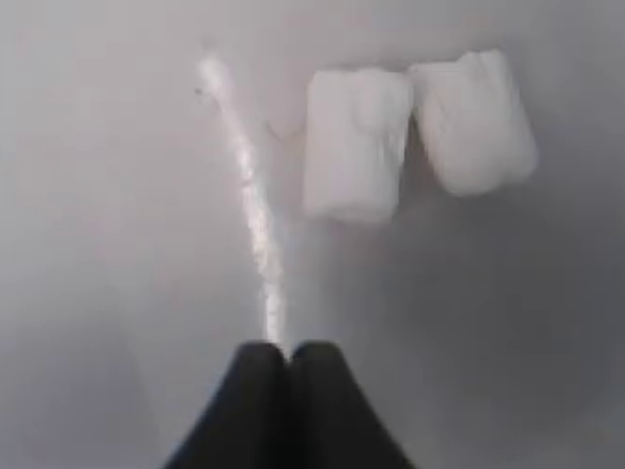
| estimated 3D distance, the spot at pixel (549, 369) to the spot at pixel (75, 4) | 120 mm |
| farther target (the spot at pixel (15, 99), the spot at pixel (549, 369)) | the spot at pixel (549, 369) |
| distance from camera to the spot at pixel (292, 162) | 173 mm |
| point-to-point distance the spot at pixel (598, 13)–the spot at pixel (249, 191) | 94 mm |
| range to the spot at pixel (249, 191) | 169 mm |
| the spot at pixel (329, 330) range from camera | 175 mm |
